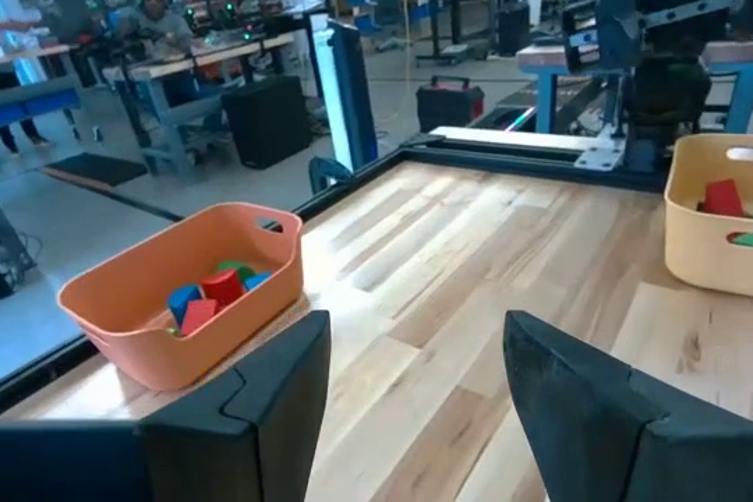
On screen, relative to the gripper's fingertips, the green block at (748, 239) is higher.
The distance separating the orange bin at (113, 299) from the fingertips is 42.4 cm.
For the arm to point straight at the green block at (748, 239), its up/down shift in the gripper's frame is 5.3 cm down.
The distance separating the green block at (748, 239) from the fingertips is 37.0 cm.
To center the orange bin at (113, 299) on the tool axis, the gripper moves 27.1 cm left and 13.3 cm down.
